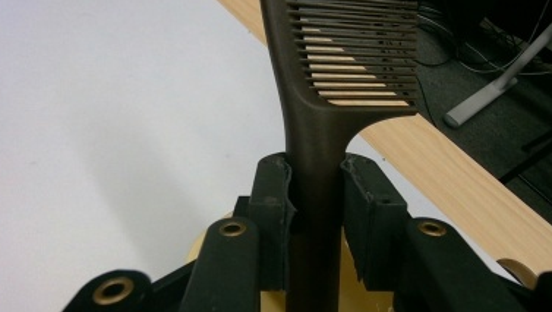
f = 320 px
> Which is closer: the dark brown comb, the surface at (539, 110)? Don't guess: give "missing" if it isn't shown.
The dark brown comb.
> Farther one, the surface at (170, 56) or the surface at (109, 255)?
The surface at (170, 56).
